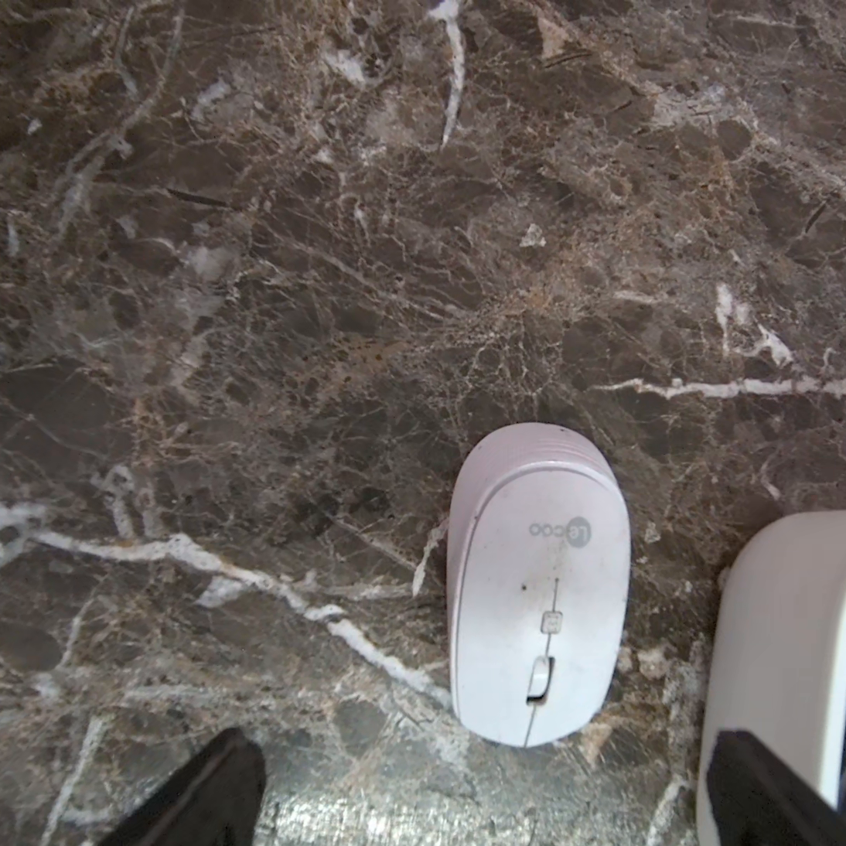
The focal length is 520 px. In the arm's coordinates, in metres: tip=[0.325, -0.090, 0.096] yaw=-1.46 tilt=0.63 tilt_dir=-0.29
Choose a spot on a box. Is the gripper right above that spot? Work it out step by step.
Box: pixel (780, 642)
Spot straight below the gripper: (419, 649)
Offset right in the image: about 0.105 m
Offset up in the image: about 0.004 m
Image right, in the arm's axes = (cos(yaw), sin(yaw)) = (cos(-1.46), sin(-1.46)) = (0.111, -0.994)
Image up, in the arm's axes = (-sin(yaw), cos(yaw)) = (0.994, 0.111)
Move = offset right * image right + offset up * image up = 0.105 * (0.111, -0.994) + 0.004 * (0.994, 0.111) = (0.016, -0.104) m
Target = tip + move = (0.325, -0.090) + (0.016, -0.104) = (0.341, -0.194) m
Length of the move = sqrt(0.016^2 + (-0.104)^2) = 0.105 m
Lined up (within 0.02 m)? 0.105 >= 0.02, so no
